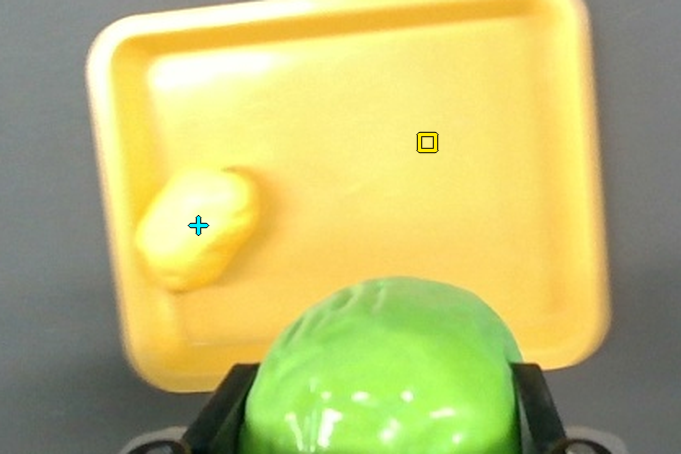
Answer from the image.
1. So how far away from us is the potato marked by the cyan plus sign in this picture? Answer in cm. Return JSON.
{"value_cm": 41.6}
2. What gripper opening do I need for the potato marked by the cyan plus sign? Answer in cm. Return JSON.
{"value_cm": 9.5}
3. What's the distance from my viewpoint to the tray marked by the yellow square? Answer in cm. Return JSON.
{"value_cm": 44.6}
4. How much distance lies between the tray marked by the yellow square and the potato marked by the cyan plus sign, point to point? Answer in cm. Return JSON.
{"value_cm": 16.4}
